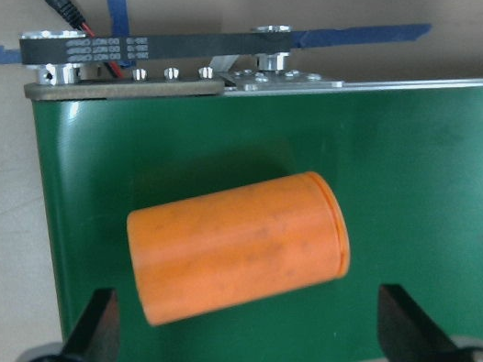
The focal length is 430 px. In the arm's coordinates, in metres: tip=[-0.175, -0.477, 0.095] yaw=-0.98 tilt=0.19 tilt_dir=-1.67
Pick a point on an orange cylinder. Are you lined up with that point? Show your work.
Orange cylinder: at (237, 248)
Spot straight below the gripper: (242, 292)
Gap right in the picture ≈ -0.002 m
Gap up in the picture ≈ 0.017 m
Picture right, in the arm's axes = (cos(yaw), sin(yaw)) = (cos(-0.98), sin(-0.98)) = (0.557, -0.830)
Picture up, in the arm's axes = (-sin(yaw), cos(yaw)) = (0.830, 0.557)
Move = gap right × picture right + gap up × picture up = -0.002 × (0.557, -0.830) + 0.017 × (0.830, 0.557) = (0.013, 0.011) m
New position = tip + move = (-0.175, -0.477) + (0.013, 0.011) = (-0.162, -0.466) m
Length of the move = √(0.013² + 0.011²) = 0.017 m
Lined up (within 0.02 m)? 0.017 < 0.02, so yes
